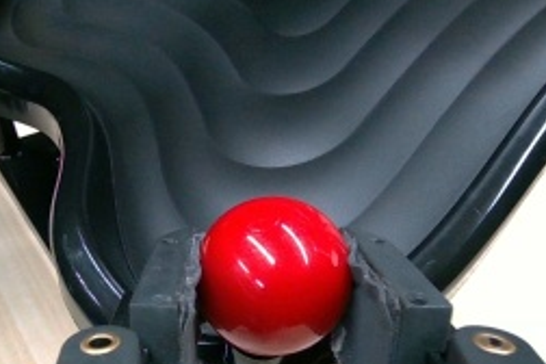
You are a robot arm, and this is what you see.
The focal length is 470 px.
**Question:** What's the camera depth reading for the red ball @ [276, 278]? In inches, please. Answer in JSON.
**Answer:** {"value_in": 3.3}

**Question:** How wide must the gripper open to fit around the red ball @ [276, 278]? In inches, please. Answer in JSON.
**Answer:** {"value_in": 1.1}

